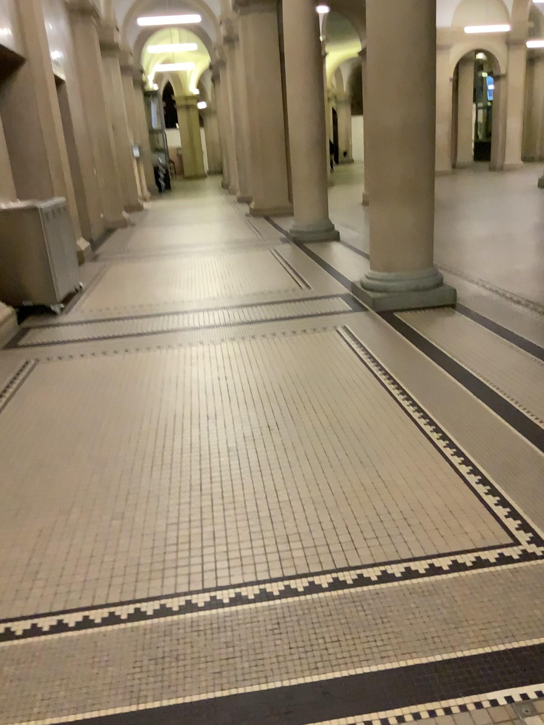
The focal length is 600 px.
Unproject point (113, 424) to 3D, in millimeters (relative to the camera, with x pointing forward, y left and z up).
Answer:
(3221, 845, -377)

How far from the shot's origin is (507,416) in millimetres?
2934

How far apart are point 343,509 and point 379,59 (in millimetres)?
3739

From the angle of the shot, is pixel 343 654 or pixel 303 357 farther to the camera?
pixel 303 357

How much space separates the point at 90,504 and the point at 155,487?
0.90 ft

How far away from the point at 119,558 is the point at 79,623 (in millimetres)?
310

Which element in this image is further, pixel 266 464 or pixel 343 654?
pixel 266 464

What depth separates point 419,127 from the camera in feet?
15.4

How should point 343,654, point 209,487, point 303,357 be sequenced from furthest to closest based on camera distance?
point 303,357, point 209,487, point 343,654

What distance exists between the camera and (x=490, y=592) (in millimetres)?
1840

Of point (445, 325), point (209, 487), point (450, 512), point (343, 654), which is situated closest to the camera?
point (343, 654)

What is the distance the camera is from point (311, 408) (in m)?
3.23

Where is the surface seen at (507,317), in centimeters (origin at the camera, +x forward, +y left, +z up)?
(443, -174, 28)

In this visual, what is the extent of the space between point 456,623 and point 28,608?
1.32 m

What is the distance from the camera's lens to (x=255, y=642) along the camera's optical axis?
67.7 inches

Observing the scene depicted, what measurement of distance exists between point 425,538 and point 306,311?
304 cm

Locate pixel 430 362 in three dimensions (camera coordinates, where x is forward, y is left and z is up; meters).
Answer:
(3.70, -0.99, -0.05)

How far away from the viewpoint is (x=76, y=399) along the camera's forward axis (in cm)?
362

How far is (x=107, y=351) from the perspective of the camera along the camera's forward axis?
14.8 ft

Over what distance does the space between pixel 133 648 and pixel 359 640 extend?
0.65 meters

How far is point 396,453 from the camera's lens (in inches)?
106

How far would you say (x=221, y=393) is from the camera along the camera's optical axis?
351cm

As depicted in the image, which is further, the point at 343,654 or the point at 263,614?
the point at 263,614
